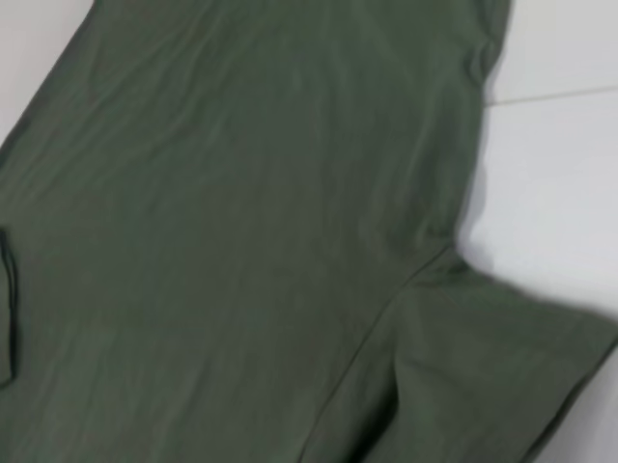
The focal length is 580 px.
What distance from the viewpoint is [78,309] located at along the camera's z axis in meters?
0.433

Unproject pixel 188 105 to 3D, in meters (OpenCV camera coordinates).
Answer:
(-0.111, -0.113, 0.517)

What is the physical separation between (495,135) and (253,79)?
0.747ft

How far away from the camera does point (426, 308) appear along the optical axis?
0.304 meters

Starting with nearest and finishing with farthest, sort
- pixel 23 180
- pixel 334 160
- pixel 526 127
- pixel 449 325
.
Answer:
pixel 449 325 → pixel 526 127 → pixel 334 160 → pixel 23 180

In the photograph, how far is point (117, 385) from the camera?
374 millimetres

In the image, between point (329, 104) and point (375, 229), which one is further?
point (329, 104)

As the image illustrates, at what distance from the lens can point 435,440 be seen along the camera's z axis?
0.851ft

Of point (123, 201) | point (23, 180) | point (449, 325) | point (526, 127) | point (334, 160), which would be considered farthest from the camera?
point (23, 180)

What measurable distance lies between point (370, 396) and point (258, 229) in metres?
0.146

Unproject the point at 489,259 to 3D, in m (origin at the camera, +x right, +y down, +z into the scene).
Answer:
(0.090, 0.014, 0.304)

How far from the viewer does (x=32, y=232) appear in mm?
520

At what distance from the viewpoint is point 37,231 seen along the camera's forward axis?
0.517 meters

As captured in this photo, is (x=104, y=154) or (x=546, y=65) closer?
(x=546, y=65)

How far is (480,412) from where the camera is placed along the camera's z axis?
0.844 feet

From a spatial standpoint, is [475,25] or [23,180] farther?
[23,180]

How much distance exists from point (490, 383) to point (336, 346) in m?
0.085

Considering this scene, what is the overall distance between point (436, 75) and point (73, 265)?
310 millimetres

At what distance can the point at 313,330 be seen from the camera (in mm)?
327

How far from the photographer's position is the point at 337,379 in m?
0.305

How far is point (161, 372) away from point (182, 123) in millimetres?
232

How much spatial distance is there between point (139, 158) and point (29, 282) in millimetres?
135

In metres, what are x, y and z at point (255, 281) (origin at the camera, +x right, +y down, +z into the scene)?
(-0.037, 0.030, 0.368)
